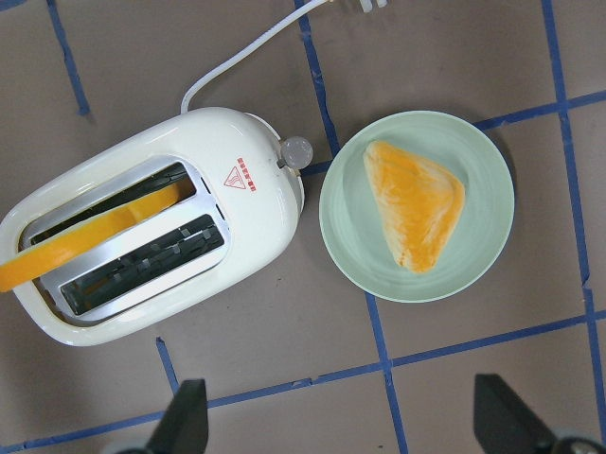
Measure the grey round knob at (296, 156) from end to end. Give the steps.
Physical span: about 2.4 cm
Edge pixels: (296, 136), (296, 168)
Span in the image = 168 - 136 = 32 px
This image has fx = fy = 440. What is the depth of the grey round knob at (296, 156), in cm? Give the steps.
Distance = focal length * physical span / span in the image = 440 * 2.4 / 32 = 33.0 cm
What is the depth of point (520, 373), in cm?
50.6
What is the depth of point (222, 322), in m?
0.498
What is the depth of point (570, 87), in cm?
44.7
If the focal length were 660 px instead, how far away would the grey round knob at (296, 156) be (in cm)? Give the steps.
Distance = focal length * physical span / span in the image = 660 * 2.4 / 32 = 49.5 cm
